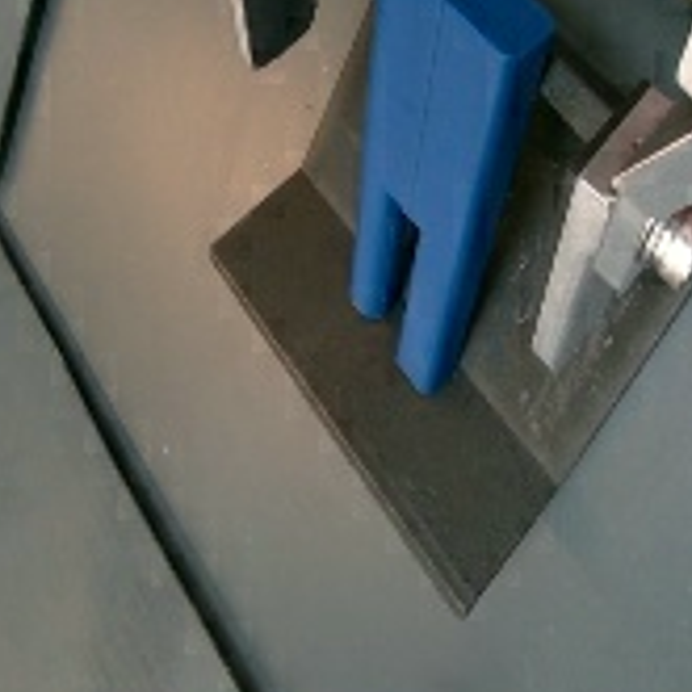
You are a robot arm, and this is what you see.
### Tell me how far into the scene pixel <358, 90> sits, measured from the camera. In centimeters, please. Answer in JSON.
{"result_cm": 21.5}

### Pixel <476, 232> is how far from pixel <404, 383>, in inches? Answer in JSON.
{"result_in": 2.5}

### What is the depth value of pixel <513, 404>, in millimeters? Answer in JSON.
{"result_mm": 197}

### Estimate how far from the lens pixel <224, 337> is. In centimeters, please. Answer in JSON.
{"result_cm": 27.6}

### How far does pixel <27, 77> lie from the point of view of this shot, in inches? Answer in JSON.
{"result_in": 13.3}

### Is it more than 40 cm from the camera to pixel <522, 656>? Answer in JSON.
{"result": false}

